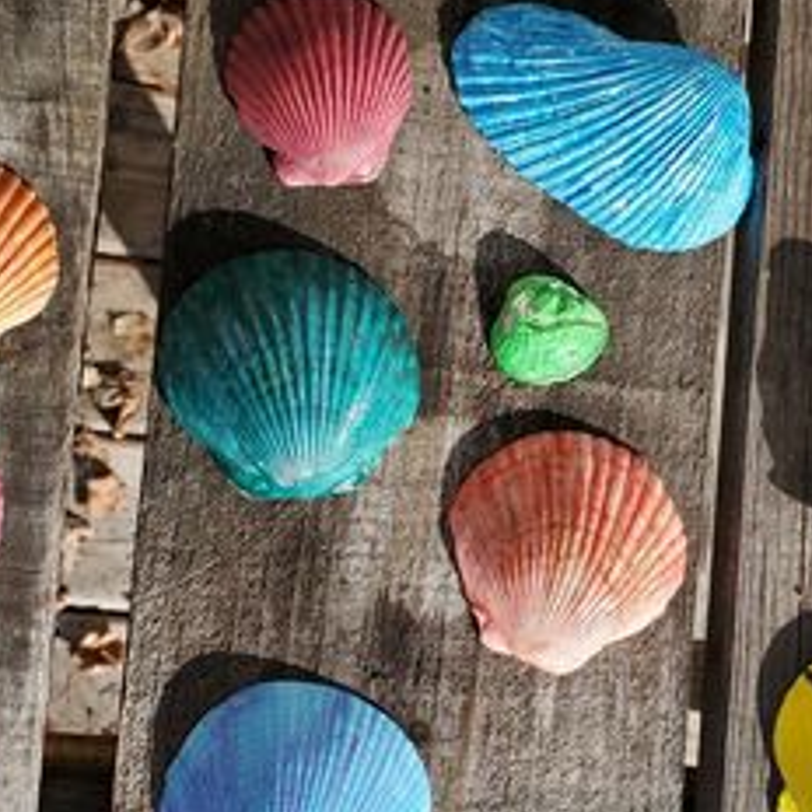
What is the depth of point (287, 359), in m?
0.510
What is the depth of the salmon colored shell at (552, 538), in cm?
52.9
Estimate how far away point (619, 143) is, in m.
0.527
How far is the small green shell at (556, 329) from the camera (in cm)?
52.7
